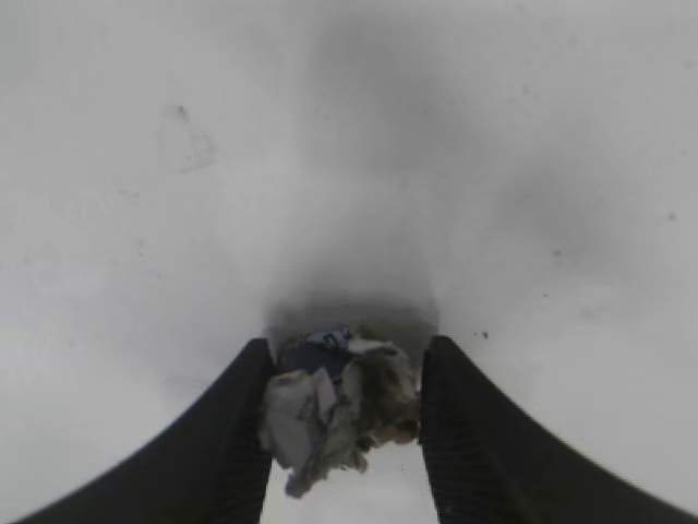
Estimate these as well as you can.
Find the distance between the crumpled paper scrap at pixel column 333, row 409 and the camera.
It's about 0.104 m away.
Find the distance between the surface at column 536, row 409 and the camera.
It's about 0.134 m away.
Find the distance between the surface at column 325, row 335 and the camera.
It's about 0.118 m away.
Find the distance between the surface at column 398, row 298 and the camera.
It's about 0.119 m away.
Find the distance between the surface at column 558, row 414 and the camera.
It's about 0.135 m away.
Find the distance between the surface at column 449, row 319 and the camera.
It's about 0.122 m away.
